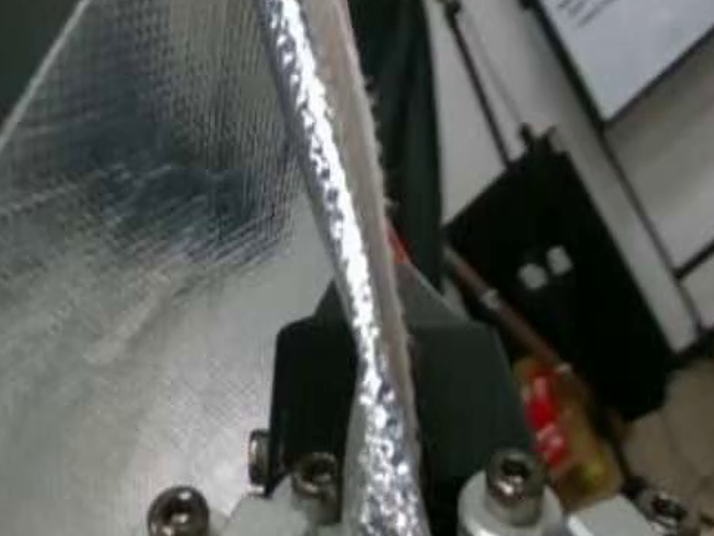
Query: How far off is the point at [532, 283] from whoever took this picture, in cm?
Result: 265.3
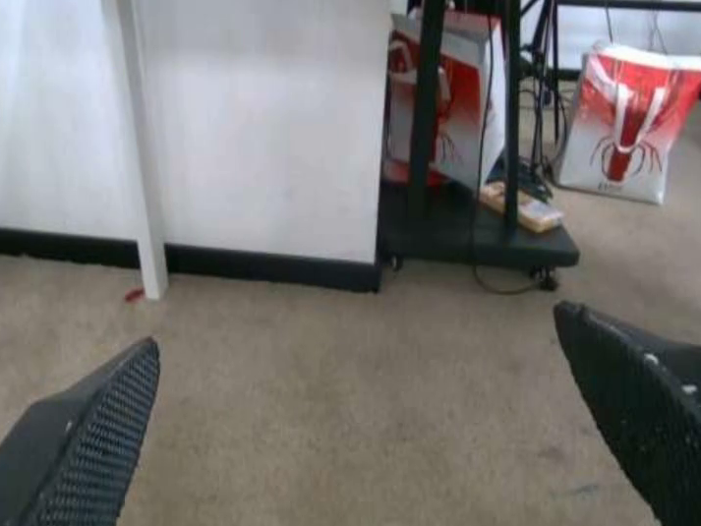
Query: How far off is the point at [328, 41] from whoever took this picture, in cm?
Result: 82.0
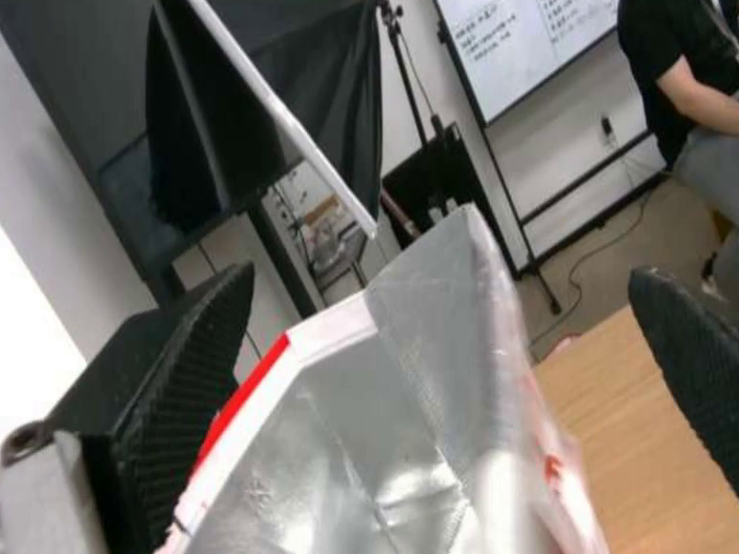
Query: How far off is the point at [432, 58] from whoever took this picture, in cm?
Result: 242.0
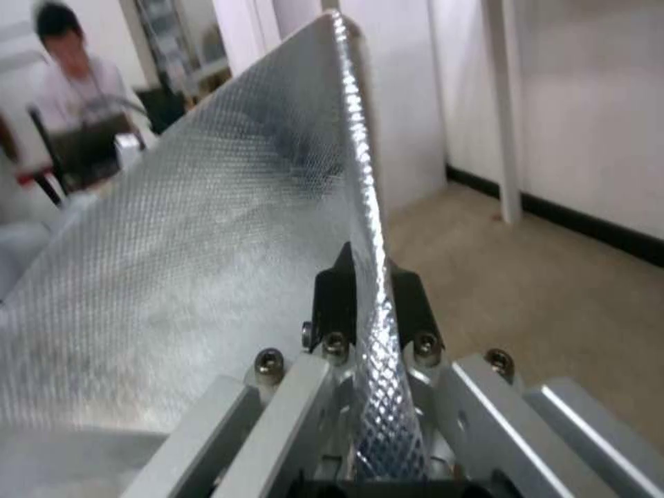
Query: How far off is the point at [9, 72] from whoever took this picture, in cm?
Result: 246.6
